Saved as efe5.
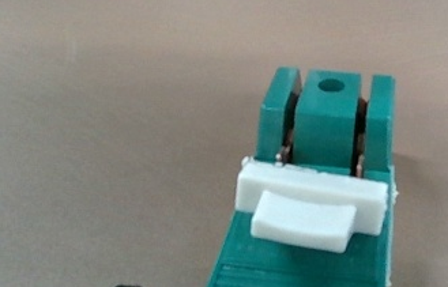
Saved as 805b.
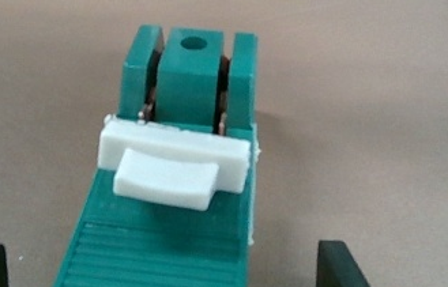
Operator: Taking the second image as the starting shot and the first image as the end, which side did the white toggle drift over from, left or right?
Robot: left
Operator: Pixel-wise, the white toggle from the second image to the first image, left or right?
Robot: right
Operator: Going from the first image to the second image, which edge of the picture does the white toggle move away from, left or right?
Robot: right
